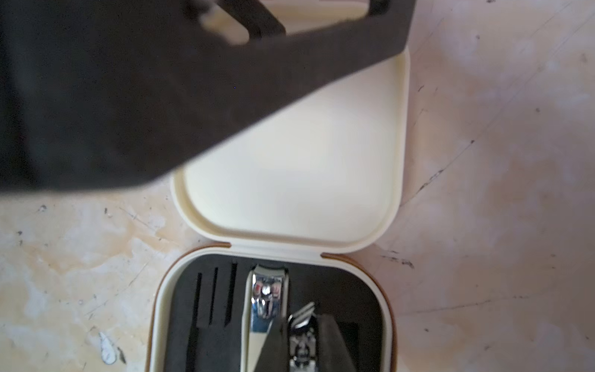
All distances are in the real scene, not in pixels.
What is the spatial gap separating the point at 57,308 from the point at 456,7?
26.4cm

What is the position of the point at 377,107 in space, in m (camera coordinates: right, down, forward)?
(0.043, -0.038, 0.134)

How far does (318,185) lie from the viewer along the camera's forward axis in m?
0.130

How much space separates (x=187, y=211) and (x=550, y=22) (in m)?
0.212

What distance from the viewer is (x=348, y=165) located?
0.131 metres

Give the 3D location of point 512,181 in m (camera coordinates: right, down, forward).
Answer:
(0.108, -0.002, 0.126)

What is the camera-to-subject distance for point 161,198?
13.7 centimetres

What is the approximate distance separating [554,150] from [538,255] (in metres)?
0.050

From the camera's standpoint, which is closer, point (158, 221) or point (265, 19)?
point (265, 19)

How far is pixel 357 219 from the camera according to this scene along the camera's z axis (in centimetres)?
12.8

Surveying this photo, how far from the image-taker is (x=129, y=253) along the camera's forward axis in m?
0.135

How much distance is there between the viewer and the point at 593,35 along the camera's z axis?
0.435ft

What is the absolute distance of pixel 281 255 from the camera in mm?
119

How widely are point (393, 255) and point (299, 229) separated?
0.160ft

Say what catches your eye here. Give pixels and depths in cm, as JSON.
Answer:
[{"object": "black tray", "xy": [362, 287], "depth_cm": 11.6}, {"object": "open cream case", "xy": [157, 318], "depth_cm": 12.0}, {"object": "lid", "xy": [289, 151], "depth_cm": 13.2}]

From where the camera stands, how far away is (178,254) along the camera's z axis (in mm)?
133
